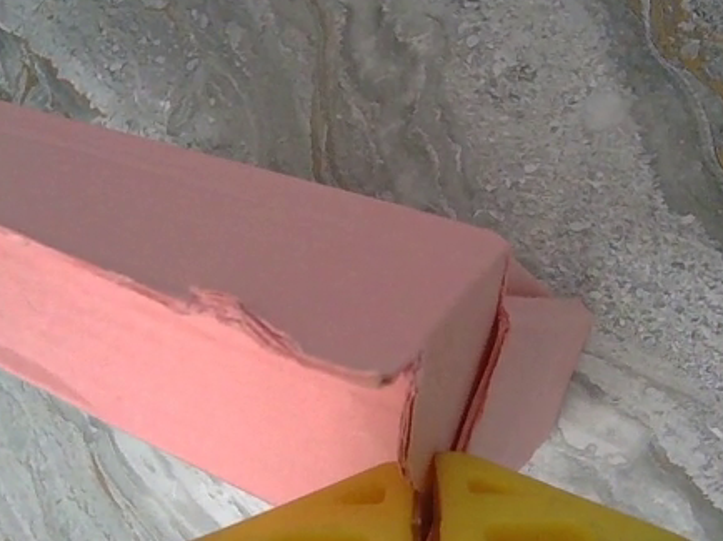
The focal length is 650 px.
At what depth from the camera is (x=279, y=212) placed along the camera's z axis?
0.338ft

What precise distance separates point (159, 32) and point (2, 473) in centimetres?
19.3

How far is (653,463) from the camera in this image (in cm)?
17.5

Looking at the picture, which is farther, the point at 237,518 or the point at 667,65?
the point at 237,518

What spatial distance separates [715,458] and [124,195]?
0.159 m

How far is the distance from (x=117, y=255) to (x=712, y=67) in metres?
0.161

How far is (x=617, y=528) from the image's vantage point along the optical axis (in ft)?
0.223

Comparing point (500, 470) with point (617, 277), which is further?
point (617, 277)

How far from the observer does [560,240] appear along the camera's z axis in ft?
0.617

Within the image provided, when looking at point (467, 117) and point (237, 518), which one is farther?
point (237, 518)

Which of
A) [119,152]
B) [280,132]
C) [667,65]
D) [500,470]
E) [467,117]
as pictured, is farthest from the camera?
[280,132]

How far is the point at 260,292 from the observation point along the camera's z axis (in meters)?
0.087

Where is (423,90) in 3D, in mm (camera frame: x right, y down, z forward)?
(20, -59, 208)

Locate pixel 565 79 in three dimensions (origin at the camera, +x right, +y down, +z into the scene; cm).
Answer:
(6.1, -5.8, 18.8)

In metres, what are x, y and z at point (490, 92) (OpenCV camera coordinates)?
(0.040, -0.056, 0.198)

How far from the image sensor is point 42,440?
277mm

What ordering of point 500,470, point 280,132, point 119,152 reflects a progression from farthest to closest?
point 280,132 → point 119,152 → point 500,470

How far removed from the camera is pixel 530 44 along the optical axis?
0.634 ft

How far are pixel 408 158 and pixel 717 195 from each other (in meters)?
0.093

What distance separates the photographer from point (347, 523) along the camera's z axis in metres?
0.073

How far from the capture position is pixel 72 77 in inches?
10.92

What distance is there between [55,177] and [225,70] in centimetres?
14.0

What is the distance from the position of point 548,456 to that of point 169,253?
0.136 meters
